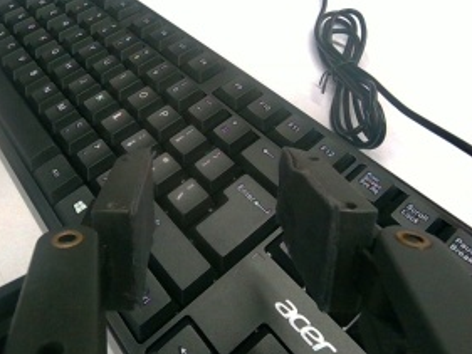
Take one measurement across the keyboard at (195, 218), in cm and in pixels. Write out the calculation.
Real span ≈ 12.9 cm
Endpoints: (114, 336), (280, 98)
Apparent span = sqrt((280 - 114)^2 + (336 - 98)^2) = 290 px
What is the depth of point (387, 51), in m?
0.24
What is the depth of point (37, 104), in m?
0.20
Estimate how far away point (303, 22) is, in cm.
26.0
